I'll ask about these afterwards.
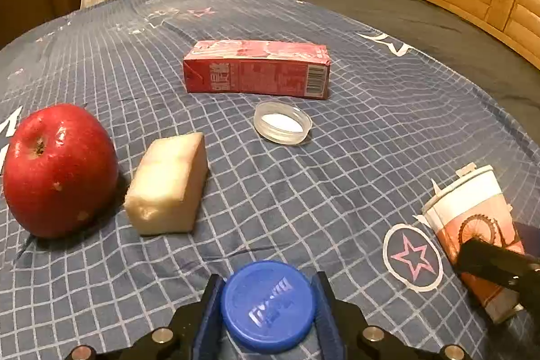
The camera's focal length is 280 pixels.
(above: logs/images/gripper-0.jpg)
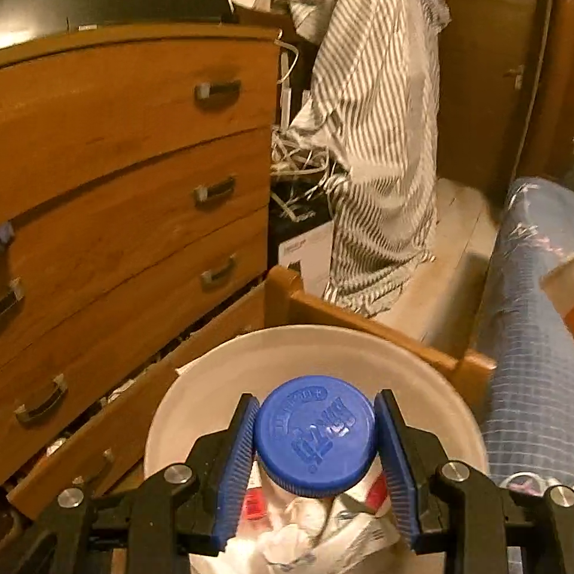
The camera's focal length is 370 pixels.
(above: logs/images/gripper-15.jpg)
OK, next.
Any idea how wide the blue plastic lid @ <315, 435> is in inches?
1.4 inches

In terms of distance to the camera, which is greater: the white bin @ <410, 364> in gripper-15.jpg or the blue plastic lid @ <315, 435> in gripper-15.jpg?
The white bin

